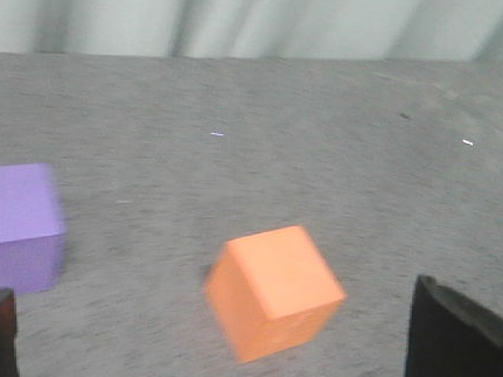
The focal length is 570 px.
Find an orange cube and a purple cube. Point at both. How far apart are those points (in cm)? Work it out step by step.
Orange cube: at (273, 291), depth ≈ 35.3 cm
Purple cube: at (4, 221), depth ≈ 33.5 cm
Difference across the image ≈ 16.5 cm
Depth difference = 35.3 - 33.5 = 1.8 cm
Distance = √(difference across the image² + depth difference²) = √(16.5² + 1.8²) = 16.6 cm
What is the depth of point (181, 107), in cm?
55.1
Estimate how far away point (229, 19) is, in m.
0.614
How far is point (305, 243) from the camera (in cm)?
38.8
